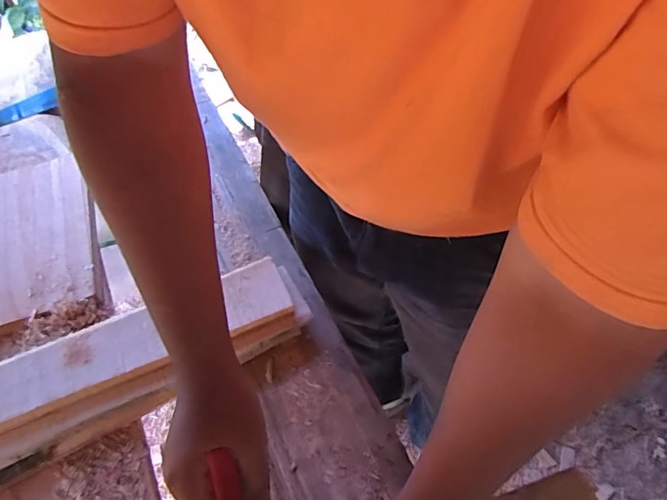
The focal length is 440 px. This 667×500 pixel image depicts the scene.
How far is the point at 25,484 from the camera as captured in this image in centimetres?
43.7

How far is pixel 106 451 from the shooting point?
0.457 metres

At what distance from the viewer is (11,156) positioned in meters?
0.786

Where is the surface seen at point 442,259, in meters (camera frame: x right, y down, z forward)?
(0.110, 0.010, 0.455)

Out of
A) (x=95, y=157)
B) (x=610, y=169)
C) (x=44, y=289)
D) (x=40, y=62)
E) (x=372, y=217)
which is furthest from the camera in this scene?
(x=40, y=62)

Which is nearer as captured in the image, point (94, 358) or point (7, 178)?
point (94, 358)

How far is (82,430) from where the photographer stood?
0.443 m

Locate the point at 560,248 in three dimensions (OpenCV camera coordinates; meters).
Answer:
(0.104, 0.000, 0.207)

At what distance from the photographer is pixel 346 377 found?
516mm

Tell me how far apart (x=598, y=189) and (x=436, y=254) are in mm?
284

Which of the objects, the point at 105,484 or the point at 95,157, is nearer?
the point at 95,157

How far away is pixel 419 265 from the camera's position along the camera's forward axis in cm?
47.9

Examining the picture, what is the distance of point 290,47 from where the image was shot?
0.219 m

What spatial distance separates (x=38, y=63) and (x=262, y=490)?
3.808 ft

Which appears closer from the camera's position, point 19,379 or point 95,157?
point 95,157

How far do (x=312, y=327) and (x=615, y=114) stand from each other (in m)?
0.440

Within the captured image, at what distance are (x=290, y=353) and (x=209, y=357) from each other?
0.751 ft

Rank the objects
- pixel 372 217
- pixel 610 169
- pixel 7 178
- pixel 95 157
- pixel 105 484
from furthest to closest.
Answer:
pixel 7 178 > pixel 105 484 > pixel 372 217 > pixel 95 157 > pixel 610 169

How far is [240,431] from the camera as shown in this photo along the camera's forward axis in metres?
0.316

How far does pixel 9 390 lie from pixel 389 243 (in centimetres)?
41.9

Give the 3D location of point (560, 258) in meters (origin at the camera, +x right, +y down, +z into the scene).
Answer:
(0.105, 0.004, 0.210)

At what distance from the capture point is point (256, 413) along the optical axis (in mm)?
325

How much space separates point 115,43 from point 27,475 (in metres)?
0.436
